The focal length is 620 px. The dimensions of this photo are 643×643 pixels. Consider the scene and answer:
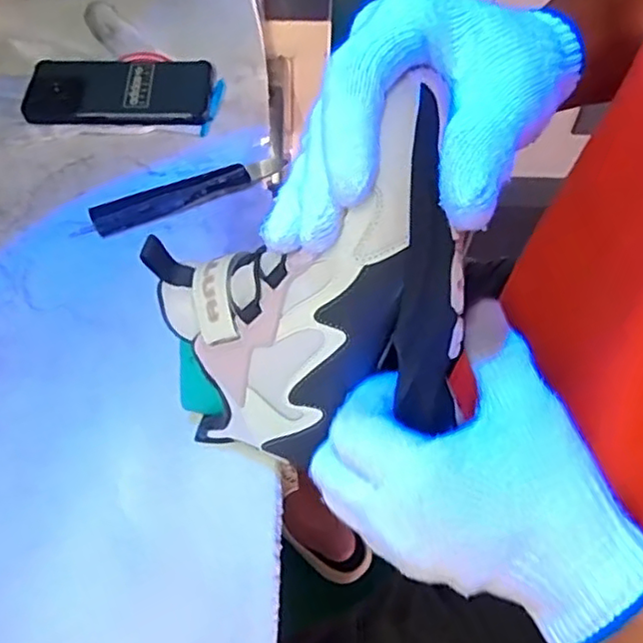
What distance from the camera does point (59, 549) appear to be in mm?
342

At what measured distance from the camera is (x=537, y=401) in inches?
11.34

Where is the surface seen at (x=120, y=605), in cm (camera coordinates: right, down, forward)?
(-10.5, 14.9, 32.6)

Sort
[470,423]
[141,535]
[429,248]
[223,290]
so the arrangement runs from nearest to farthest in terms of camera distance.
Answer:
[429,248] → [470,423] → [223,290] → [141,535]

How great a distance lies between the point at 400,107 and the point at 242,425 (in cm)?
19.0

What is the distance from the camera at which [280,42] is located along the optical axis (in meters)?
0.67

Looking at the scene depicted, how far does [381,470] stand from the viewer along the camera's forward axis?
0.27 metres

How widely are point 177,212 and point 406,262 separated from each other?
0.29 m

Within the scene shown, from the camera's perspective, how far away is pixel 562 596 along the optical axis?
275mm

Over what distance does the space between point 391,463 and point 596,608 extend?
0.351 feet

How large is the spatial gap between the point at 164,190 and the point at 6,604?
31.3cm

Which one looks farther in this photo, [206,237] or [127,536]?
[206,237]

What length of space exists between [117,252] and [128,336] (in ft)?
0.28

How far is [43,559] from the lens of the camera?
1.109ft

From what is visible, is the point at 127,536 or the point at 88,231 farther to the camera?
the point at 88,231

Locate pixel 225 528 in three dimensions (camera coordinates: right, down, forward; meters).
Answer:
(-0.055, 0.118, 0.356)

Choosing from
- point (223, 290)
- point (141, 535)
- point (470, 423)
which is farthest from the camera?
point (141, 535)

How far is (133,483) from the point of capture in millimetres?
369

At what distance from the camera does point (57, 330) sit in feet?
1.42

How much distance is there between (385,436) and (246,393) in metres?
0.09

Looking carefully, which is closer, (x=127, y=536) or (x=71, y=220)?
(x=127, y=536)

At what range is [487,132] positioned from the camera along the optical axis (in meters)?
0.24

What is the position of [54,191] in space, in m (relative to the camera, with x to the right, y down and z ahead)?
(-0.222, -0.108, 0.517)
